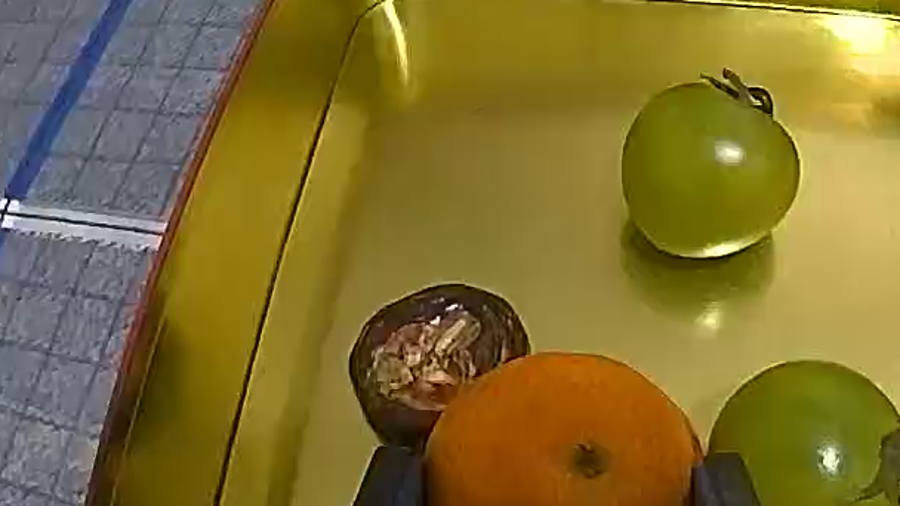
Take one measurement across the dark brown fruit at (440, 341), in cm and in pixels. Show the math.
Actual size ≈ 3.4 cm
Edges: (363, 411), (493, 293)
Size in pixels = √((493 - 363)² + (411 - 293)²) = 176 px
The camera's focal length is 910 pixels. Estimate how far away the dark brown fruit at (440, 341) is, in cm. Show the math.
Distance = focal length × actual size / size in pixels = 910 × 3.4 / 176 = 17.6 cm
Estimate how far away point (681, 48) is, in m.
0.233
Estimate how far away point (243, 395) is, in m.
0.184
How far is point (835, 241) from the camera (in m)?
0.201
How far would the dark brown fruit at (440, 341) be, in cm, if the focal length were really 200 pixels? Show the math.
Distance = focal length × actual size / size in pixels = 200 × 3.4 / 176 = 3.9 cm
